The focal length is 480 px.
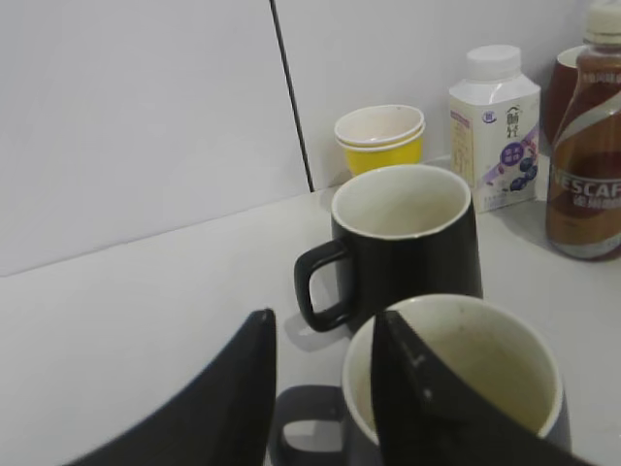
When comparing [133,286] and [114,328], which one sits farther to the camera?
[133,286]

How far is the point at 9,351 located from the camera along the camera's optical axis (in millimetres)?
351

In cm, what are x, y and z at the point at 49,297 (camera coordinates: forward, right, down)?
(40.1, -21.8, 6.7)

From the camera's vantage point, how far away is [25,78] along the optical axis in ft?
1.210

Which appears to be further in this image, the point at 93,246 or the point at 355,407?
the point at 93,246

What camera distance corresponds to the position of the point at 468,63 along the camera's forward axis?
369 mm

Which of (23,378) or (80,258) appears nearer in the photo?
(23,378)

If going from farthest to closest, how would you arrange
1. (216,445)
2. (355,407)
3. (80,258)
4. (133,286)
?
(80,258) → (133,286) → (355,407) → (216,445)

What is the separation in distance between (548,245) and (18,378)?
38.2 centimetres

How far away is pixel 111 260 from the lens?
1.426 ft

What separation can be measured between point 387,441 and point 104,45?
37.1 cm

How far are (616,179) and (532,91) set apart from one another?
0.317 ft

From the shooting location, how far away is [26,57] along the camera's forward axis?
1.189 feet

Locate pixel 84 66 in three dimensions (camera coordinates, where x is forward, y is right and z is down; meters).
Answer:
(0.376, -0.176, -0.117)

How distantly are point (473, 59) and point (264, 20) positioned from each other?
169 millimetres

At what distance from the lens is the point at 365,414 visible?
17.5cm

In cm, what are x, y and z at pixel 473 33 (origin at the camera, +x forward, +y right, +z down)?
(45.0, 15.3, -17.1)

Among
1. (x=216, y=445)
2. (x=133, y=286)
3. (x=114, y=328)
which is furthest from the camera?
(x=133, y=286)

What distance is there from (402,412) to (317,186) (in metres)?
0.401

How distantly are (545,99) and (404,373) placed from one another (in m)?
0.498

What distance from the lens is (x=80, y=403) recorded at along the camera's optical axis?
0.298 m

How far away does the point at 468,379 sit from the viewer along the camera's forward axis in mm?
210

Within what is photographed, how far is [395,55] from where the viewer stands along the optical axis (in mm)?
439
